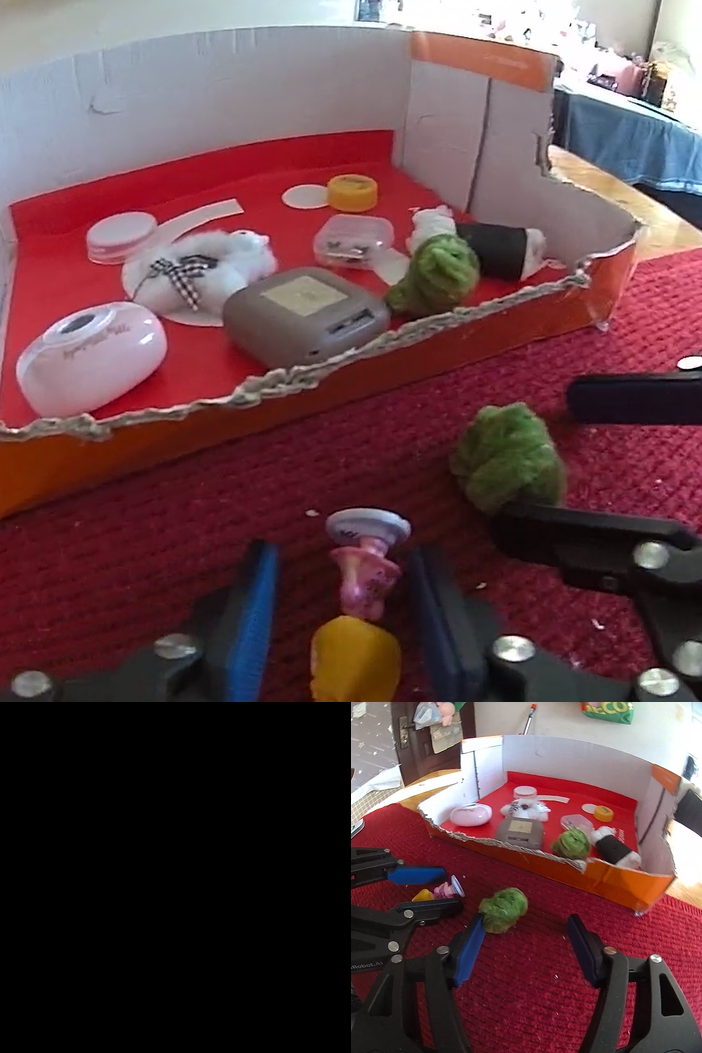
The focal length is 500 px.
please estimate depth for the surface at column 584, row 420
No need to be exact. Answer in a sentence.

Relative to the camera, the surface at column 584, row 420 sits at a depth of 158 mm.

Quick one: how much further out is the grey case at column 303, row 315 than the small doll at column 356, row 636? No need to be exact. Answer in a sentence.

The range offset of the grey case at column 303, row 315 beyond the small doll at column 356, row 636 is 68 mm.

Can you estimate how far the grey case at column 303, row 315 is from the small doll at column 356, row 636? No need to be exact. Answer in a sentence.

The distance separating the small doll at column 356, row 636 and the grey case at column 303, row 315 is roughly 101 mm.

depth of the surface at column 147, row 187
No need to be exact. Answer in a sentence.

Looking through the camera, the surface at column 147, row 187 is about 274 mm away.

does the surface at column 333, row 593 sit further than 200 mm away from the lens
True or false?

False.

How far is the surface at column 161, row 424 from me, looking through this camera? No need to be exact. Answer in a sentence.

The surface at column 161, row 424 is at a depth of 106 mm.

